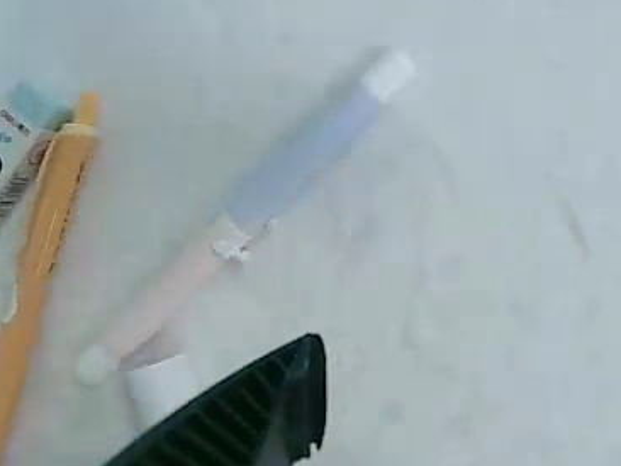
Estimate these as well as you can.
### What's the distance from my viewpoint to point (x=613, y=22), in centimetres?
About 21.2 centimetres from the camera.

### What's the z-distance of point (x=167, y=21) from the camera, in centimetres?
24.2 centimetres.

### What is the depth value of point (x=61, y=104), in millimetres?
I'd say 245 millimetres.

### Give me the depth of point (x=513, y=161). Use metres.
Depth: 0.221 metres.

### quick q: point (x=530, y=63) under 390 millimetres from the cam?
yes

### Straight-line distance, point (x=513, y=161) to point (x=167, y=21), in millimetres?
Straight line: 115 millimetres.

